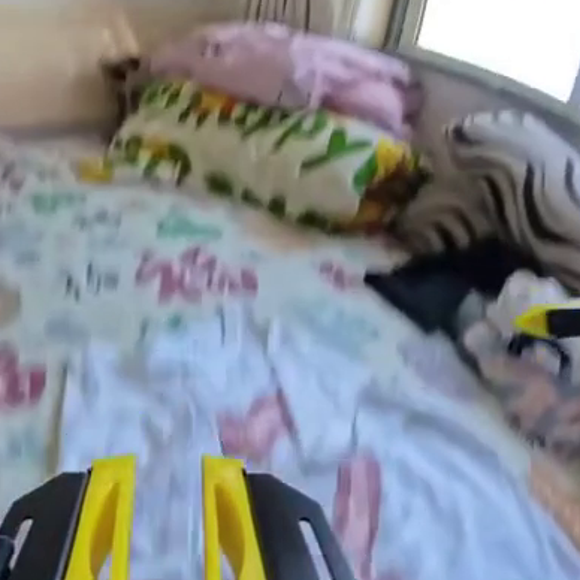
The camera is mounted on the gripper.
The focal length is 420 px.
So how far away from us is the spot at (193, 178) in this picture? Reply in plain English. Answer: In this image, the depth of the spot at (193, 178) is roughly 138.7cm.
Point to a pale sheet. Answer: (431, 555)
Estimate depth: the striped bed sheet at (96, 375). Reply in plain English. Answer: I can't find the striped bed sheet in this picture.
